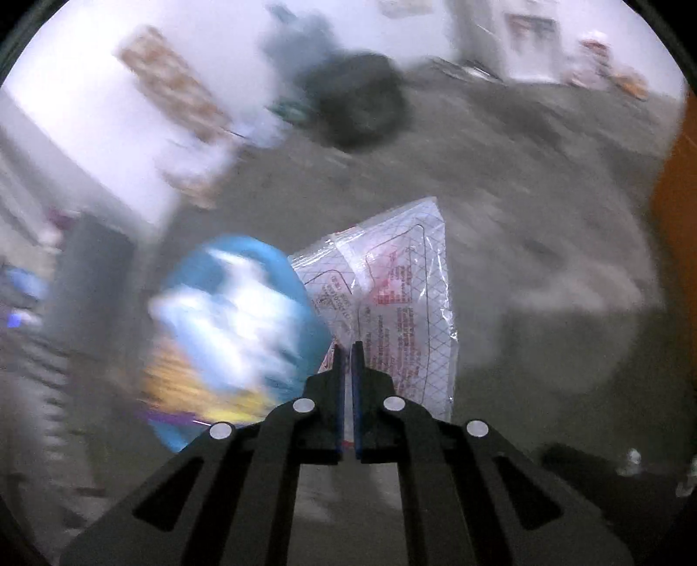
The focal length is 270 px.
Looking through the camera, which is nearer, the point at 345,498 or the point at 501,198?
the point at 345,498

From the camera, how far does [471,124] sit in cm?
53.3

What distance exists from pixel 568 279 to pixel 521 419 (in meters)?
0.229

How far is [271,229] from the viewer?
61.8cm

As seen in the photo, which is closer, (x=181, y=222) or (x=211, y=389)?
(x=211, y=389)

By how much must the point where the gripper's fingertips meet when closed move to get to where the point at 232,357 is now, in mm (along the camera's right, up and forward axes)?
(-112, -30, 103)

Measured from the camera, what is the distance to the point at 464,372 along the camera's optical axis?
0.335 m

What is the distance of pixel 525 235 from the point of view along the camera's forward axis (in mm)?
375

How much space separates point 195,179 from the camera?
0.838 meters

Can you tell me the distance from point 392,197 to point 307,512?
1.996 ft

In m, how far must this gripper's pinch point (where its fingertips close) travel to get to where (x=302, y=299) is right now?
0.107

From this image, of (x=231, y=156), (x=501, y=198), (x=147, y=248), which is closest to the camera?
(x=501, y=198)

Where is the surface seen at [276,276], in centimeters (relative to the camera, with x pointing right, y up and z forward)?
(-6.7, 1.2, 24.1)

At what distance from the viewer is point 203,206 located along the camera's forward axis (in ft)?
2.740

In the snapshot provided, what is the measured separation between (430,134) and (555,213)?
363mm

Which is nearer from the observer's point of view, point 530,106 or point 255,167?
point 530,106

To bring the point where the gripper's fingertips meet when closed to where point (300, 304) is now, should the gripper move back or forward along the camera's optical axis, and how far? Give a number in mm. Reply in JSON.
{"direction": "forward", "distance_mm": 93}

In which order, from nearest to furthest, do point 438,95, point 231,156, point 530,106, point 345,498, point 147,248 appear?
point 345,498 < point 530,106 < point 438,95 < point 231,156 < point 147,248

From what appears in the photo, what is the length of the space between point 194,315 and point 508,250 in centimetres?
46.1

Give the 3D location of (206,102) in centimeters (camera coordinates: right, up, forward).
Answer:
(-64.4, 85.2, 86.2)

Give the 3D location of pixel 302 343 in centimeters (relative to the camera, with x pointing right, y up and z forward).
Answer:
(-3.7, -4.4, 20.9)

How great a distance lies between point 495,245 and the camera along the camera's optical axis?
391 millimetres

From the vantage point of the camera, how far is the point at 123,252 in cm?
87.7

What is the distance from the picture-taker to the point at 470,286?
1.251 feet

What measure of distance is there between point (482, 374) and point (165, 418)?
0.401m

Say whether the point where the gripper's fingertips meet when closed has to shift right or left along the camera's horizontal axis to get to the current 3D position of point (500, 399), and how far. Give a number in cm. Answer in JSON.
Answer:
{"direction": "right", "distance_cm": 20.9}

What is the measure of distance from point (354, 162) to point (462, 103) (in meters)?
0.388
